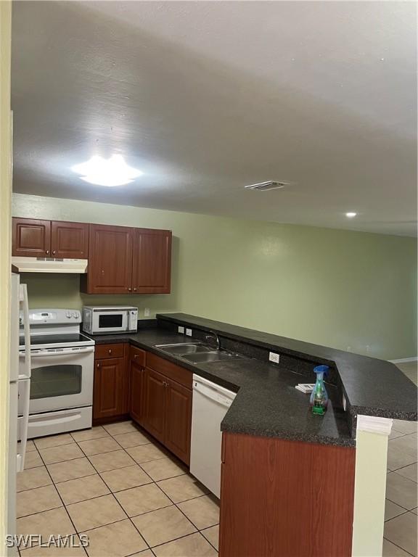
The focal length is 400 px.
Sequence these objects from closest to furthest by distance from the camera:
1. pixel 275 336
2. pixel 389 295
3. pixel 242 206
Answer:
pixel 275 336, pixel 242 206, pixel 389 295

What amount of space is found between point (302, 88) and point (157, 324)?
3731 millimetres

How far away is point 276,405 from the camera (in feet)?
7.18

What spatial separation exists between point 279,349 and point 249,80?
2060 mm

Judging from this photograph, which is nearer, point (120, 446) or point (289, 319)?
point (120, 446)

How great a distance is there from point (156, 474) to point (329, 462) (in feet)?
5.93

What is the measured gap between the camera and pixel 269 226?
5949 millimetres

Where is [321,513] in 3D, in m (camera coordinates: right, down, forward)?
(0.49, 1.02, 1.76)

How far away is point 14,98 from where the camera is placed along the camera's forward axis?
179cm

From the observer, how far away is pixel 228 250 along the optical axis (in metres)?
5.59

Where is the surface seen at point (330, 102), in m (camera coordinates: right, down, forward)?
(0.52, -0.76, 1.73)

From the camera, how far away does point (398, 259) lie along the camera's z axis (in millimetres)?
7523

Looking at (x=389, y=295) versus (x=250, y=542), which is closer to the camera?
(x=250, y=542)

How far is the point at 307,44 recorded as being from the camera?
4.25 feet

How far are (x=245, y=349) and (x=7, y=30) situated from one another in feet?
9.51

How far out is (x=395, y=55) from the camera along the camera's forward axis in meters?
1.33

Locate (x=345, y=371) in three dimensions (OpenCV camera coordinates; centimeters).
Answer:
(79, 54, 234)

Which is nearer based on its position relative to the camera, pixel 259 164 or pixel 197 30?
pixel 197 30

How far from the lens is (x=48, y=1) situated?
44.6 inches

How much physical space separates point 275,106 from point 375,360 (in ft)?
5.86

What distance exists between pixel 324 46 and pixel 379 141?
42.4 inches

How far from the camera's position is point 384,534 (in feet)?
8.39

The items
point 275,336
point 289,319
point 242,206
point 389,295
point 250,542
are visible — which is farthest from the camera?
point 389,295
